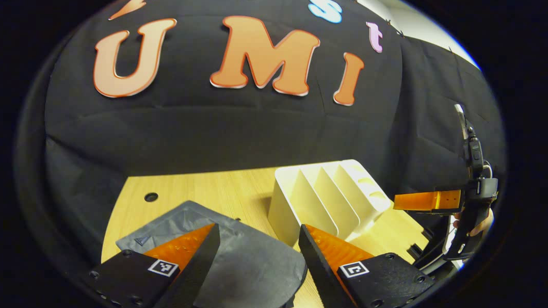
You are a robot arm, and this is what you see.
Query: camera to the flat grey fabric schoolbag at (239, 261) distance pls
Use m.
Result: 0.294 metres
Query: camera to the point at (264, 189) distance pls
Use m.
Result: 0.647 metres
Query: camera to the point at (251, 169) distance pls
Use m.
Result: 0.764 metres
Query: camera to the point at (166, 91) distance pls
Use m.
Result: 0.411 metres
Query: camera to the point at (299, 146) distance pls
Use m.
Result: 0.810 metres
Query: camera to the point at (275, 226) distance pls
Use m.
Result: 0.442 metres
Query: Is the point at (334, 266) at a shallower depth than the point at (271, 61)? True or false?
Result: true
